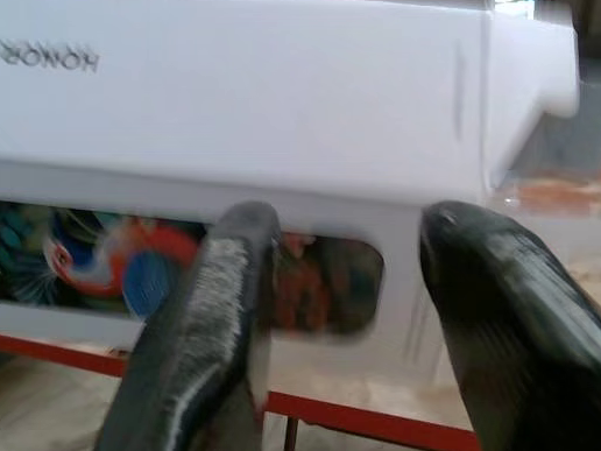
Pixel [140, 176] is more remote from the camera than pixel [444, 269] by 6.3 cm.
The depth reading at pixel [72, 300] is 16.7 cm.
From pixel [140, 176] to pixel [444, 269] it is 10.2 cm.
